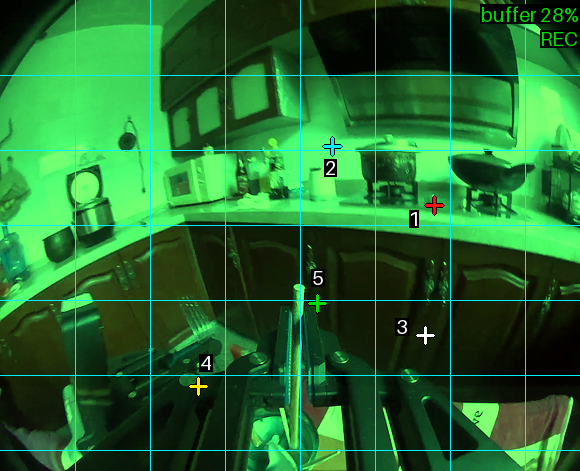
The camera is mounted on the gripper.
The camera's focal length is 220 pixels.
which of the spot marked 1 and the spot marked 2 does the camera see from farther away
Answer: the spot marked 2
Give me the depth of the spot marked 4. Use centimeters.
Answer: 6.5 centimetres
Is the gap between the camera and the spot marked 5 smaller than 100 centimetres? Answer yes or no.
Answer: yes
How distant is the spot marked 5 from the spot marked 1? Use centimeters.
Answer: 54.2 centimetres
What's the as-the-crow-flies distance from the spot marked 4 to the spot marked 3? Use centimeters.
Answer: 76.6 centimetres
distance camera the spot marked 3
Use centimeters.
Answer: 62.1 centimetres
